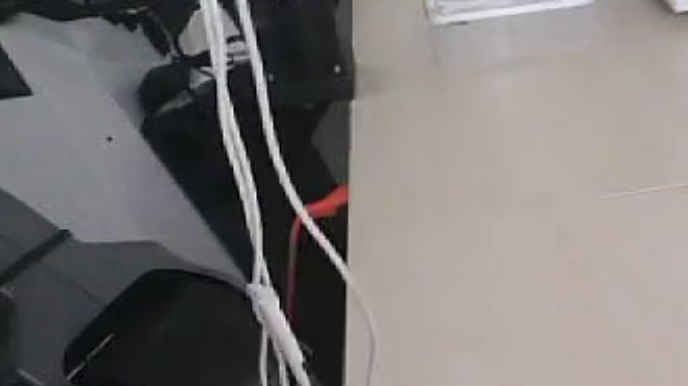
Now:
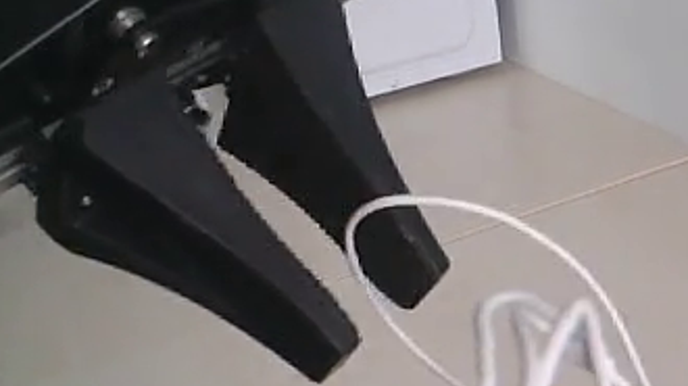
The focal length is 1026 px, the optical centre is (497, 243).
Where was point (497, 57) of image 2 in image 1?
out of view
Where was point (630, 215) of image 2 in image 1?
out of view
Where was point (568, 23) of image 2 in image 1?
out of view
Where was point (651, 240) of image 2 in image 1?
out of view
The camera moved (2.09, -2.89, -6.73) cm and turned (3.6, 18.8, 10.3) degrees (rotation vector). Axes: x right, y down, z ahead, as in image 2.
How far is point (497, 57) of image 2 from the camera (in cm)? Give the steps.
In image 1: out of view, so can't triangulate
Depth ≈ 136.6 cm
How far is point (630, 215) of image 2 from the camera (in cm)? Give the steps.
In image 1: out of view, so can't triangulate
Depth ≈ 96.9 cm
